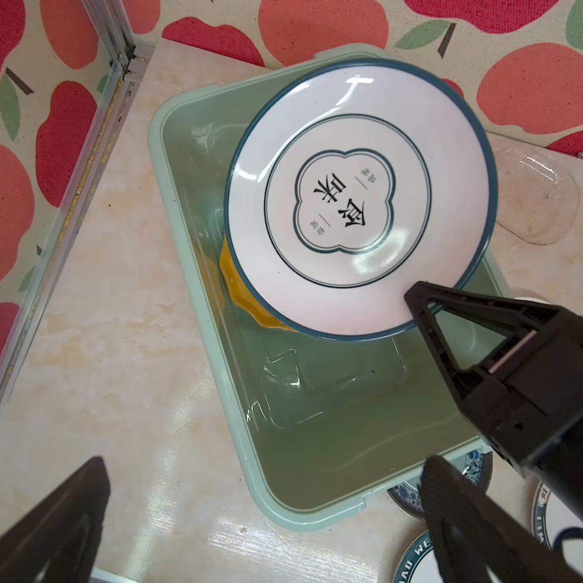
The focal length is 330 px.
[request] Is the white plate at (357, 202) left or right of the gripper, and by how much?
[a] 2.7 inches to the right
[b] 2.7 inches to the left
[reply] [a] 2.7 inches to the right
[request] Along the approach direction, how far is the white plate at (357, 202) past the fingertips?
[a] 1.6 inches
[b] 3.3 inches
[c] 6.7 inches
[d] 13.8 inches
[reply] [c] 6.7 inches
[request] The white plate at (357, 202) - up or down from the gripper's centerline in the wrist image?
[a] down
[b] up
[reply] [b] up
